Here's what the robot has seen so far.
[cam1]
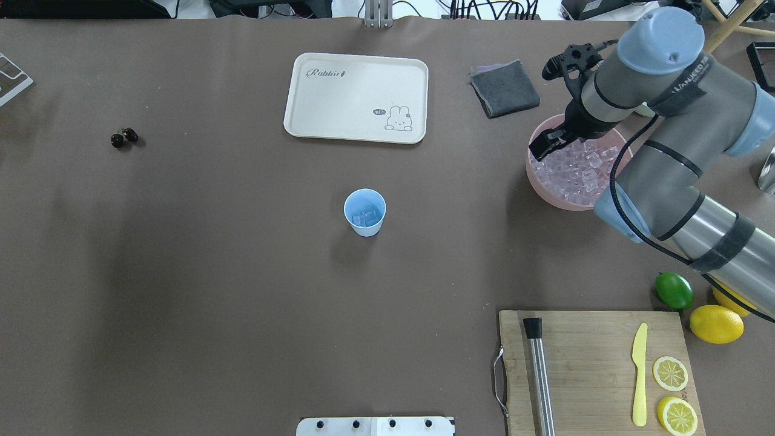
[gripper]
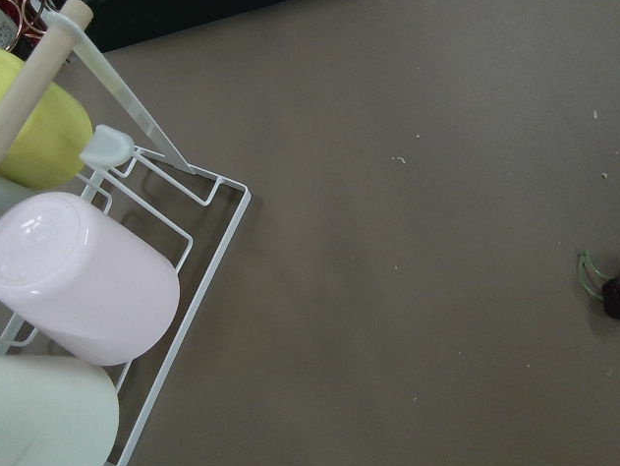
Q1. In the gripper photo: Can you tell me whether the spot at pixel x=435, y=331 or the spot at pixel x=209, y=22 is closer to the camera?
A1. the spot at pixel x=435, y=331

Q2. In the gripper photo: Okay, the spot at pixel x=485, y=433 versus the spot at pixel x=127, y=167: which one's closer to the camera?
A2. the spot at pixel x=485, y=433

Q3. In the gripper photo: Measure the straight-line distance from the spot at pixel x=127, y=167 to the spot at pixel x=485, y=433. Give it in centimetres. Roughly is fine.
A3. 35 cm

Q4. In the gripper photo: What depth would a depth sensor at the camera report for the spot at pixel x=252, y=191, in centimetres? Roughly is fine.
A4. 38 cm

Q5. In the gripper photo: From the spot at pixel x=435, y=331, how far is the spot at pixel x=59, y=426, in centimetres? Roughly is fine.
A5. 24 cm

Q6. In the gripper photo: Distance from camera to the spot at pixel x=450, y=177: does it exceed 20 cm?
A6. yes

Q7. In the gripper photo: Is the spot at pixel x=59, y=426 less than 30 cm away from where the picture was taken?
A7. yes

